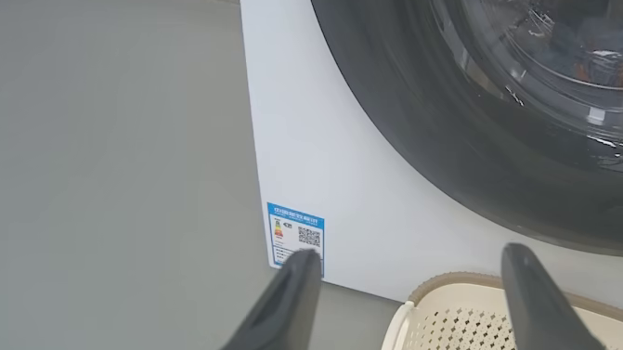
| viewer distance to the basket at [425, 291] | 419 mm |
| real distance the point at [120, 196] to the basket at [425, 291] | 459 mm |
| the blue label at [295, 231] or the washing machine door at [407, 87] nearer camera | the washing machine door |
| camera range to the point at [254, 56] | 383 mm |
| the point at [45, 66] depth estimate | 871 mm |
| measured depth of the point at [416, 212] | 438 mm |
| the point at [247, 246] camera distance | 617 mm |
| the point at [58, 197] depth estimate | 691 mm |
